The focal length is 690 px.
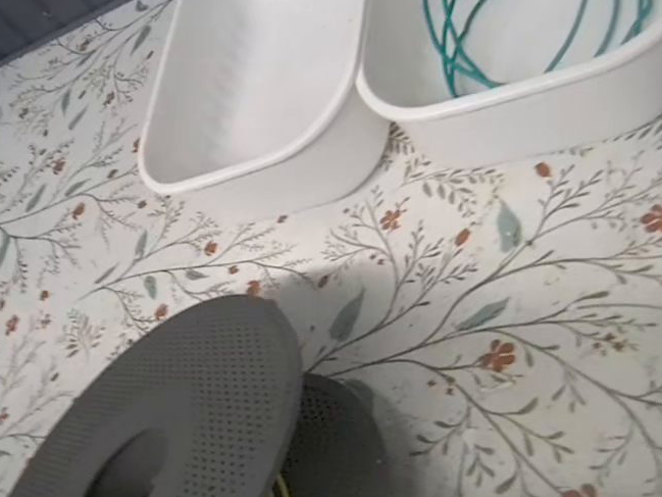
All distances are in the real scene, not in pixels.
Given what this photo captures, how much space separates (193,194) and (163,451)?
167 mm

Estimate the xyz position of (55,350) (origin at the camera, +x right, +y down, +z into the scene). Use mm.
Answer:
(-211, 74, 507)

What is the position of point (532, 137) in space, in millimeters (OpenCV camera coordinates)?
(96, -48, 346)

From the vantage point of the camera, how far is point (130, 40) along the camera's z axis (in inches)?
26.22

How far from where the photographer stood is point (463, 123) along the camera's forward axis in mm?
337

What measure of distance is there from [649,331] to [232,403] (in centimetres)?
17.9

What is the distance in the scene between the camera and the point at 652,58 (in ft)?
0.984

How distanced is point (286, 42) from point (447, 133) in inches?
8.62

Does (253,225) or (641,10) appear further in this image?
(253,225)

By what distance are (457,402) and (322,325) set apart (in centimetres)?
9.5

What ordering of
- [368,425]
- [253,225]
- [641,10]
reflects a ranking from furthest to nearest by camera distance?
1. [253,225]
2. [641,10]
3. [368,425]

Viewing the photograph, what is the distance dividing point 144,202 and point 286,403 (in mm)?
322

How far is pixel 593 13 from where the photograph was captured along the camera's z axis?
0.391 m

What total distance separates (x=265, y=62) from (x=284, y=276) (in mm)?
178

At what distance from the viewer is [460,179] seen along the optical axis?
390 mm

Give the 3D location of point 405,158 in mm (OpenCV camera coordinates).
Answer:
(42, -47, 417)

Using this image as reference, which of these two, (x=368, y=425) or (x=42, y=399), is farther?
(x=42, y=399)

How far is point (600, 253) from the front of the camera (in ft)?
1.073

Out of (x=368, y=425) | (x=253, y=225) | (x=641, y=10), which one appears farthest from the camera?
(x=253, y=225)

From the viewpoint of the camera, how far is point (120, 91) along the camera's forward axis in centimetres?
63.3

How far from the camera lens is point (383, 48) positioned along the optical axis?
39.1cm

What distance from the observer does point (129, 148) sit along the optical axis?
58.3 cm
